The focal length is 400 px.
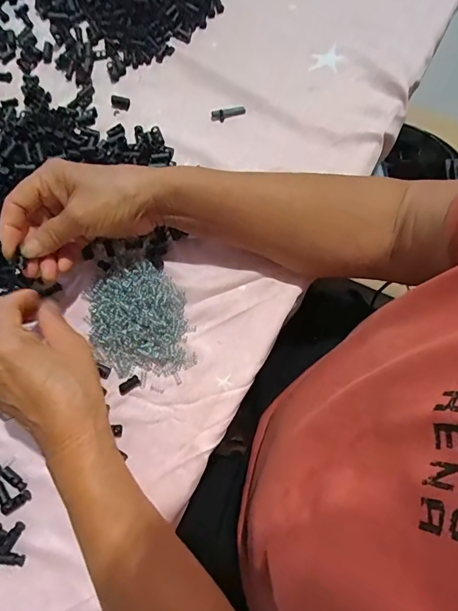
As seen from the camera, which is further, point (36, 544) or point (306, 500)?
point (36, 544)

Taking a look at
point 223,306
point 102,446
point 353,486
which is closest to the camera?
point 353,486

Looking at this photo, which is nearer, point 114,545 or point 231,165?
point 114,545

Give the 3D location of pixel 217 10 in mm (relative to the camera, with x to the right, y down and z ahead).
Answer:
(-12, -322, 437)

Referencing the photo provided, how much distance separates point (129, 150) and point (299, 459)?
332mm

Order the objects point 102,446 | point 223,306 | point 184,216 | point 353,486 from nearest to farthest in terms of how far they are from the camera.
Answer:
1. point 353,486
2. point 102,446
3. point 184,216
4. point 223,306

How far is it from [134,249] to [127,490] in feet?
0.715

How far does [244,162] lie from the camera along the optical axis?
0.418m

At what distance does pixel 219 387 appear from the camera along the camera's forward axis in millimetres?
368

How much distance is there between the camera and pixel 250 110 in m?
0.420

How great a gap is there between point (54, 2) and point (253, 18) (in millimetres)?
217

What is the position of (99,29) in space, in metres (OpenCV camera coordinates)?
(-0.140, -0.298, 0.433)

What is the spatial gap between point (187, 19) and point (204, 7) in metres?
0.025

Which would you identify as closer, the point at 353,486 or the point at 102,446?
the point at 353,486

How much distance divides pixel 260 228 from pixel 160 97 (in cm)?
20.1

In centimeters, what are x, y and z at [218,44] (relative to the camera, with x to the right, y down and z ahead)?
(-1.1, -27.8, 42.7)

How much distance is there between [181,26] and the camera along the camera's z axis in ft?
1.405

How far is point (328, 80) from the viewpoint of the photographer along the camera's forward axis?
1.389 ft

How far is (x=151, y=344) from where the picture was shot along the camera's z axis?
0.367 meters

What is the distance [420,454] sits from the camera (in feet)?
0.704

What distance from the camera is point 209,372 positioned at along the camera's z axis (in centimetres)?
37.1

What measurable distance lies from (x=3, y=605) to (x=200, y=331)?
0.279 metres

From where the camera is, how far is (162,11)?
1.383 feet
